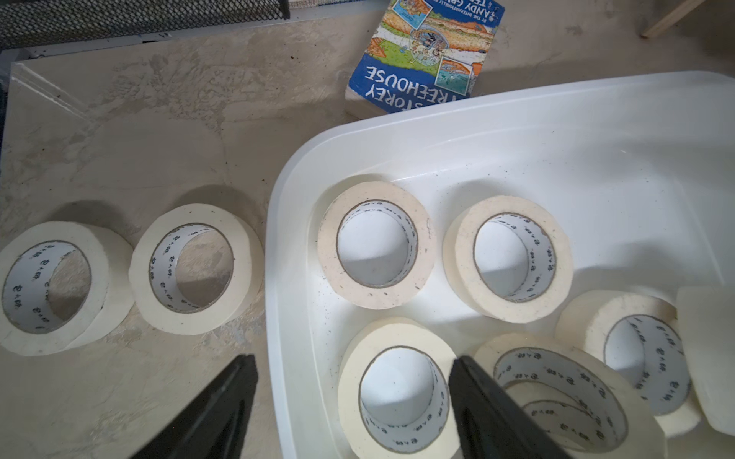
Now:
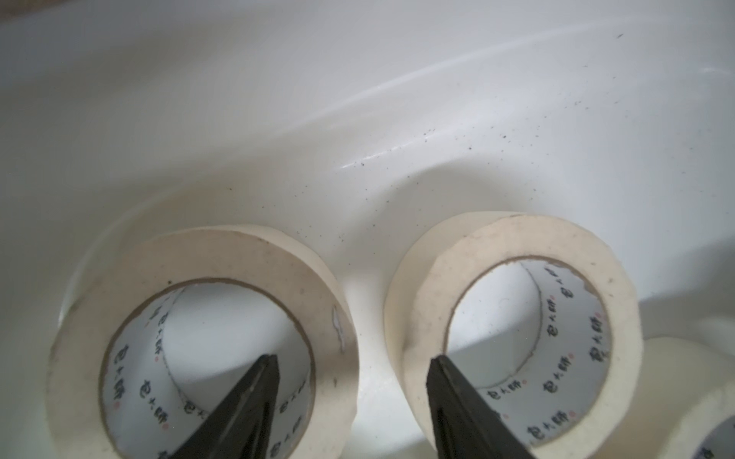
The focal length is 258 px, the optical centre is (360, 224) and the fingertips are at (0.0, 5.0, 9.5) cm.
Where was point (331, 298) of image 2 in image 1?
[426, 215]
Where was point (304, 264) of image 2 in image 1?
[417, 200]
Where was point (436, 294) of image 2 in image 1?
[470, 222]
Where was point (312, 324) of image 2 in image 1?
[418, 224]
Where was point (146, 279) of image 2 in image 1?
[359, 196]
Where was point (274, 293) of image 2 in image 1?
[405, 210]
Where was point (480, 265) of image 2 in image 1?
[491, 213]
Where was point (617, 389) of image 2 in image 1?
[561, 283]
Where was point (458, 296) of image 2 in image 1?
[480, 224]
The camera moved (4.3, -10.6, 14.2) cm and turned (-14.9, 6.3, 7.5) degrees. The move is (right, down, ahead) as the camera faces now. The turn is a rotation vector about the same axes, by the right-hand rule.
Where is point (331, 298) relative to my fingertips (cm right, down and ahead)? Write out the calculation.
Same point in image 1: (426, 215)
Lens distortion: small
With the camera's turn undone = (426, 215) rotated by (14.9, -6.3, -7.5) degrees = (393, 140)
Disparity in y = 140 − 298 = -158 px
Pixels from centre = 140 − 224 = -84 px
Depth = (focal length × move down − pixels from centre × move ahead) / disparity = (258 × (-10.6) − (-84) × 14.2) / (-158) = (-2734.8 − (-1192.8)) / (-158) = -1542 / (-158) = 9.8 cm
Right of the camera = (x − centre x) × depth / focal length = (331 − 360) × 9.8 / 258 = -1.1 cm
Down from the camera = (y − centre y) × depth / focal length = (298 − 224) × 9.8 / 258 = 2.8 cm
From the fingertips = (right, down, depth) − fingertips = (-1.1, 2.8, 9.8) − (0.0, 5.0, 9.5) = (-1.1, -2.2, 0.3) cm
Between the fingers? no
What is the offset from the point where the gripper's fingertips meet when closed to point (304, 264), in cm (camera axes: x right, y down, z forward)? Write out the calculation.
Same point in image 1: (417, 200)
Lens distortion: small
With the camera's turn undone = (417, 200) rotated by (14.9, -6.3, -7.5) degrees = (382, 124)
Disparity in y = 124 − 264 = -140 px
Pixels from centre = 124 − 224 = -100 px
Depth = (focal length × move down − pixels from centre × move ahead) / disparity = (258 × (-10.6) − (-100) × 14.2) / (-140) = (-2734.8 − (-1420)) / (-140) = -1314.8 / (-140) = 9.4 cm
Right of the camera = (x − centre x) × depth / focal length = (304 − 360) × 9.4 / 258 = -2.0 cm
Down from the camera = (y − centre y) × depth / focal length = (264 − 224) × 9.4 / 258 = 1.5 cm
From the fingertips = (right, down, depth) − fingertips = (-2.0, 1.5, 9.4) − (0.0, 5.0, 9.5) = (-2.0, -3.5, -0.1) cm
Between the fingers? no
